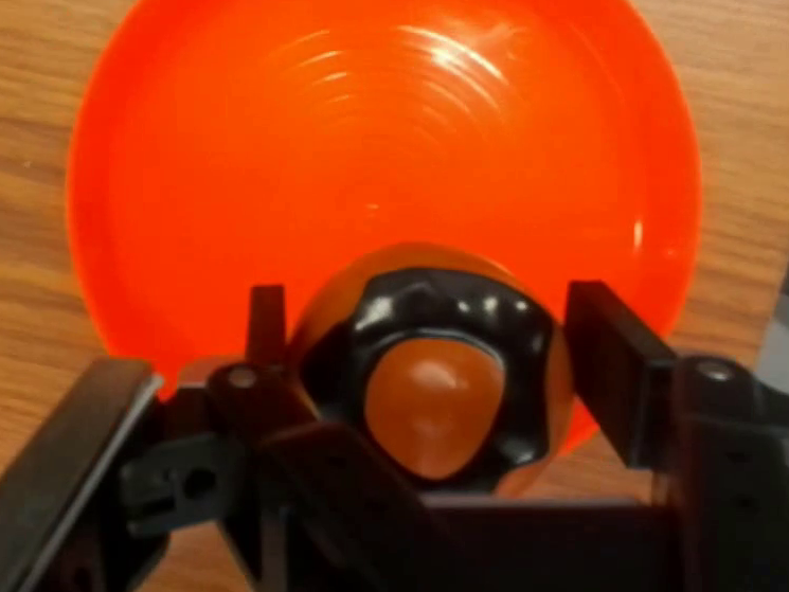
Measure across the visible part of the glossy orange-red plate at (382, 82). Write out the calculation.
True span ~ 18.1 cm
Edges: (70, 148), (680, 95)
Span in pixels = sqrt((680 - 70)**2 + (148 - 95)**2) = 612 px
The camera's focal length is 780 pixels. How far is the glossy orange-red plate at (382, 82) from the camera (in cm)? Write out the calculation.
Depth = focal length * true span / span in pixels = 780 * 18.1 / 612 = 23.1 cm
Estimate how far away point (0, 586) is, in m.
0.081
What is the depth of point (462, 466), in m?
0.152
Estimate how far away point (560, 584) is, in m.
0.084
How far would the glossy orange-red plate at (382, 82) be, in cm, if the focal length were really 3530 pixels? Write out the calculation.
Depth = focal length * true span / span in pixels = 3530 * 18.1 / 612 = 104.4 cm
